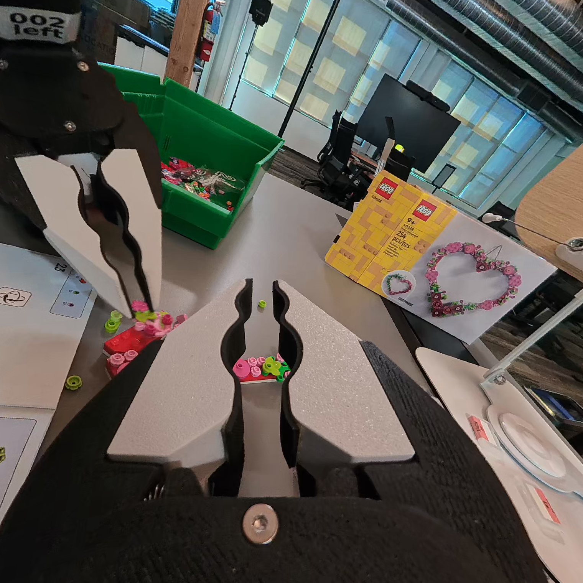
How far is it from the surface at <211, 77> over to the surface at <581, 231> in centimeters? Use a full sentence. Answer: Going straight from the surface at <211, 77> to the surface at <581, 231> covers 569.0 cm.
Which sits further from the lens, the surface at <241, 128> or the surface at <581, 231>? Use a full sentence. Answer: In terms of distance to the camera, between the surface at <581, 231> and the surface at <241, 128> the larger belongs to the surface at <241, 128>.
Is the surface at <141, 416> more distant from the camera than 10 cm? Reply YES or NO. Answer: NO
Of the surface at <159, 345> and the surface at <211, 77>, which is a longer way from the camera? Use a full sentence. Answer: Seen from the camera, of the surface at <159, 345> and the surface at <211, 77> the further one is the surface at <211, 77>.
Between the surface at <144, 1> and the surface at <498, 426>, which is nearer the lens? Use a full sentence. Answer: Measured from the camera, the closer of the surface at <498, 426> and the surface at <144, 1> is the surface at <498, 426>.
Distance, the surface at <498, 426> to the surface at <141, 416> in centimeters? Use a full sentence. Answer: Measured in 3D, the distance from the surface at <498, 426> to the surface at <141, 416> is 35.0 cm.
